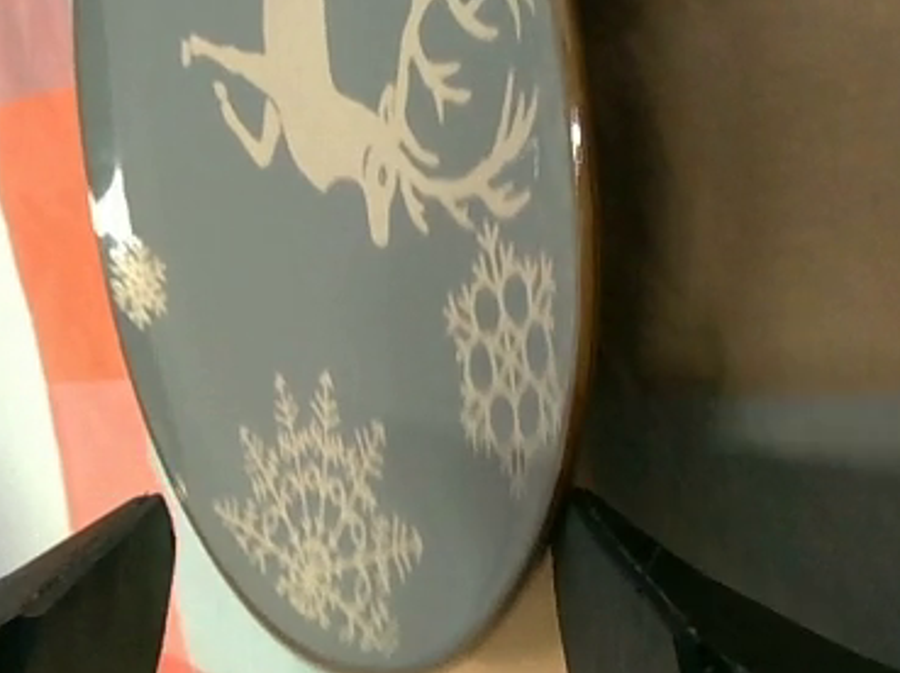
- How far past the fingertips, in the pointing direction, is the plate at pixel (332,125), in cm? Number only.
= 8.3
